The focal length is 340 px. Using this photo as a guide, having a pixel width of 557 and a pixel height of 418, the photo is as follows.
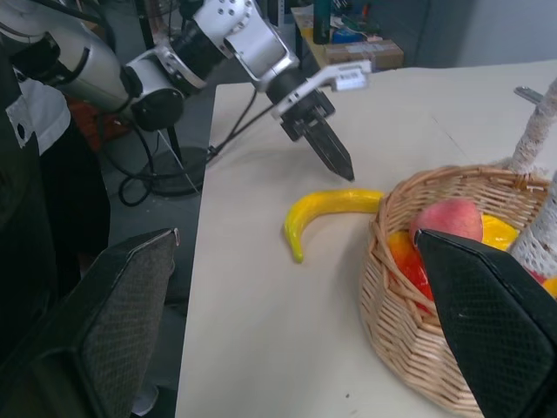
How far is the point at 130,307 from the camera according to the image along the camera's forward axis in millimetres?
70

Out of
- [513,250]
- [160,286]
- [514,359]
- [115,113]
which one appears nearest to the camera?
[514,359]

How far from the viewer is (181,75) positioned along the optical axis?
1.283 feet

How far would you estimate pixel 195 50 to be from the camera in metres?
0.37

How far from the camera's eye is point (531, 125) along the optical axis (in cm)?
28.7

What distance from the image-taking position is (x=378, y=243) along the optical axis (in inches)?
10.51

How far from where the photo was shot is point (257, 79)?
1.233 feet

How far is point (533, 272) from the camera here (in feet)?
0.55

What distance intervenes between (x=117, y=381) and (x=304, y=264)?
0.31 metres

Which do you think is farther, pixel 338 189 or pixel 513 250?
pixel 338 189

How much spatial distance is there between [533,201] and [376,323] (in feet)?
0.66

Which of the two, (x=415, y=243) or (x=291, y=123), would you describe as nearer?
(x=415, y=243)

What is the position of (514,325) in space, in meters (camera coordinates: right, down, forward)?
(0.044, 0.021, 0.062)

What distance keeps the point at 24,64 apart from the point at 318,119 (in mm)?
281

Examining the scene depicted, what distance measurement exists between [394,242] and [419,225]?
31mm

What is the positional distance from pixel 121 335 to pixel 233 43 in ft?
1.16

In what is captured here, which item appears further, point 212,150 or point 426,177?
point 212,150

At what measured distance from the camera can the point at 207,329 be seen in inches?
12.37

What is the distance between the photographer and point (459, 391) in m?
0.23

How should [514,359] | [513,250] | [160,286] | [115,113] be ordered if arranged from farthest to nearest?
[115,113] → [513,250] → [160,286] → [514,359]

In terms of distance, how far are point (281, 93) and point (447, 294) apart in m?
0.33

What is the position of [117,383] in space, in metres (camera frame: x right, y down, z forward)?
(-0.029, 0.033, 0.063)

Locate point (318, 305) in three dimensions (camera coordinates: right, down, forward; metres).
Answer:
(0.043, 0.092, 0.325)
